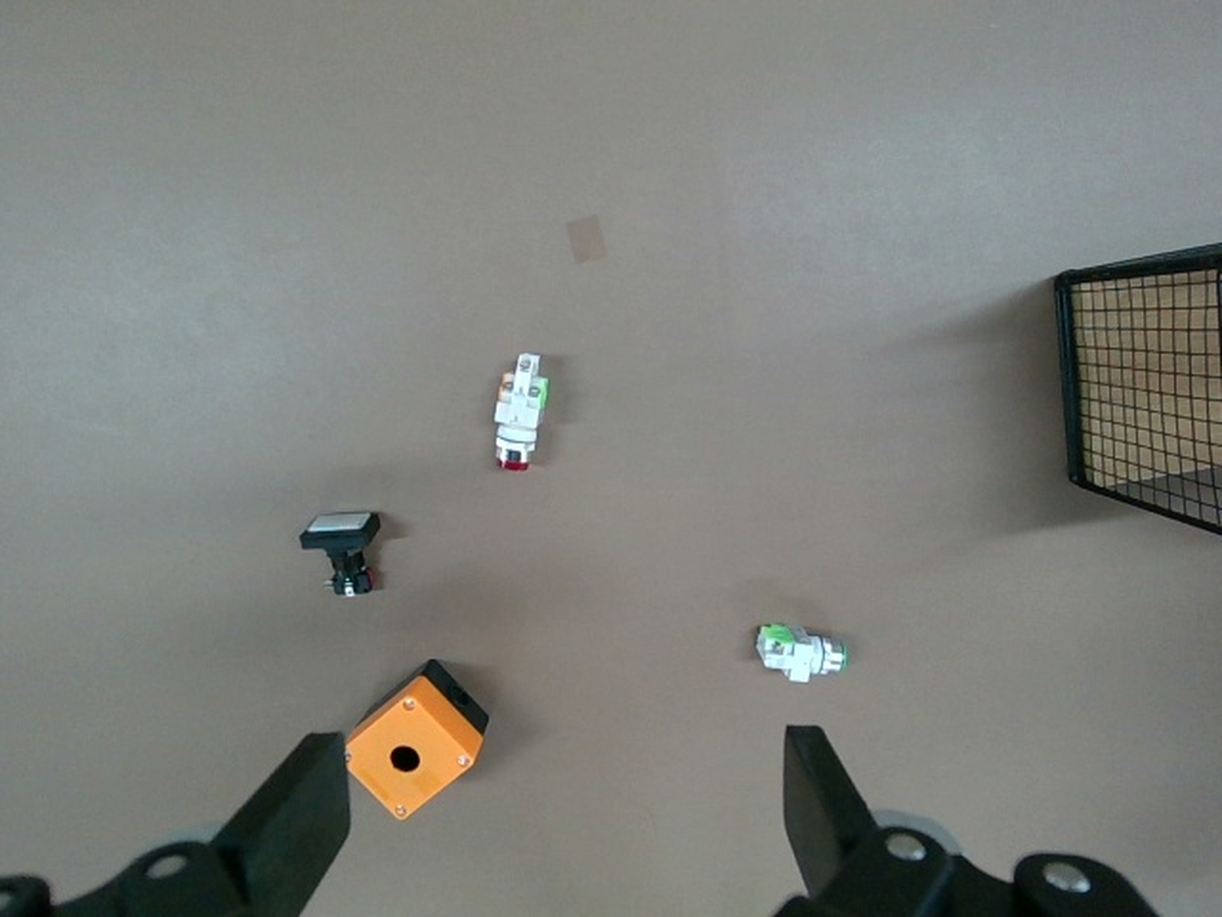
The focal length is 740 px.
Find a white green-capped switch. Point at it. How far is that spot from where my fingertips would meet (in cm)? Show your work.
Where the fingertips would meet: at (570, 746), depth ≈ 16.4 cm
White green-capped switch: at (797, 650), depth ≈ 54.4 cm
Forward = object depth - fingertip depth = 54.4 - 16.4 = 38.0 cm
Right of the fingertips ≈ 14.3 cm
Down from the fingertips ≈ 7.3 cm
Total distance = √(forward² + right² + down²) = √(38.0² + 14.3² + 7.3²) = 41.3 cm
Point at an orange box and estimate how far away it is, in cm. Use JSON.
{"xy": [417, 740], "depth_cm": 52.7}
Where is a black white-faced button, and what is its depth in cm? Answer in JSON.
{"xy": [342, 549], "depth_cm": 53.5}
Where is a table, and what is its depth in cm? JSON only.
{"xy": [552, 814], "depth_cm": 61.1}
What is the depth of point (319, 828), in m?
0.14
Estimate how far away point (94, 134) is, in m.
0.52
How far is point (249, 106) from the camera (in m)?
0.51
